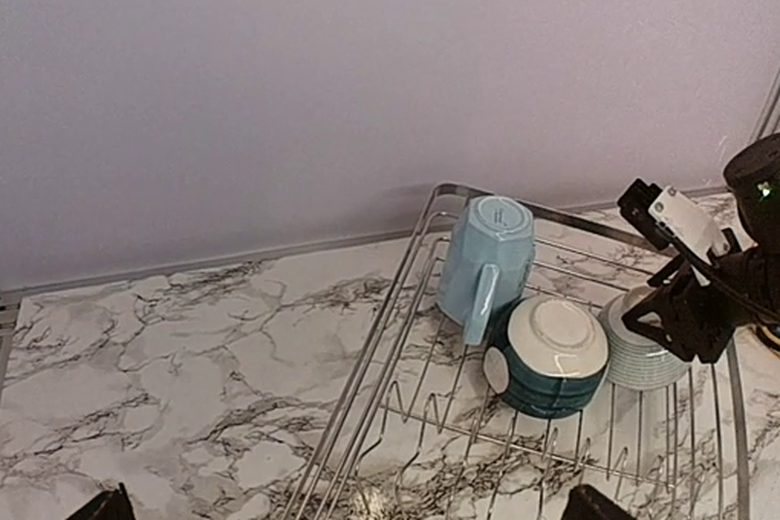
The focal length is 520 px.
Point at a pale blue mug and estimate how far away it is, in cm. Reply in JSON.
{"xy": [487, 269], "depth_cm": 42.1}
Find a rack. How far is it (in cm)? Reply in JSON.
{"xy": [425, 505], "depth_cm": 37.9}
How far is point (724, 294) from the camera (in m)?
0.314
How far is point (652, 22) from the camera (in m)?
0.499
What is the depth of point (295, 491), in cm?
38.8
